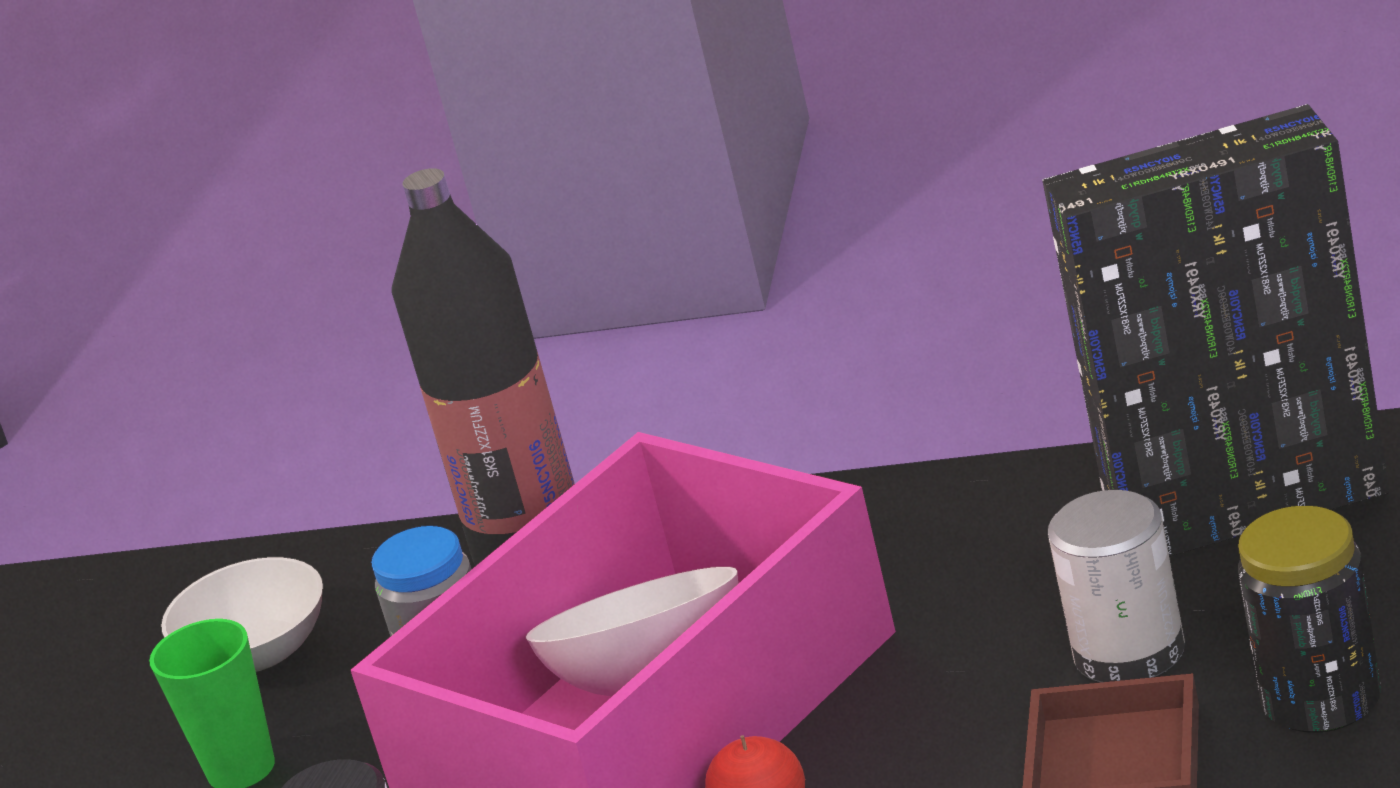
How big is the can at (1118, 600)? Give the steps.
Physical size ≈ 12.3 cm
Opposite edges: (1098, 492), (1133, 678)
Size in pixels = √((1133 - 1098)² + (678 - 492)²) = 189 px
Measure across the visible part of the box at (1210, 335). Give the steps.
Physical size ≈ 19.2 cm
Opposite edges: (1077, 361), (1361, 306)
Size in pixels = √((1361 - 1077)² + (361 - 306)²) = 289 px
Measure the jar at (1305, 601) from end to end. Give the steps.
Physical size ≈ 14.3 cm
Opposite edges: (1290, 507), (1327, 731)
Size in pixels = √((1327 - 1290)² + (731 - 507)²) = 227 px
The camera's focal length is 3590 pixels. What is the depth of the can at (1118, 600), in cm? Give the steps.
Distance from the camera = focal length × physical size / size in pixels = 3590 × 12.3 / 189 = 233.6 cm
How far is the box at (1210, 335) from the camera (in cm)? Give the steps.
Distance from the camera = focal length × physical size / size in pixels = 3590 × 19.2 / 289 = 238.5 cm
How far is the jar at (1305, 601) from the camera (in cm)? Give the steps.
Distance from the camera = focal length × physical size / size in pixels = 3590 × 14.3 / 227 = 226.2 cm
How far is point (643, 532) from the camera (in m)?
2.536
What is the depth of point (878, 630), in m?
2.445
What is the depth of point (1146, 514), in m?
2.317
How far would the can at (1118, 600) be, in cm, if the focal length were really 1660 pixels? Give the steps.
Distance from the camera = focal length × physical size / size in pixels = 1660 × 12.3 / 189 = 108.0 cm
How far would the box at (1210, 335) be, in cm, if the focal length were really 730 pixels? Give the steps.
Distance from the camera = focal length × physical size / size in pixels = 730 × 19.2 / 289 = 48.5 cm
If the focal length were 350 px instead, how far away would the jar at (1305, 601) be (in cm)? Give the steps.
Distance from the camera = focal length × physical size / size in pixels = 350 × 14.3 / 227 = 22.0 cm
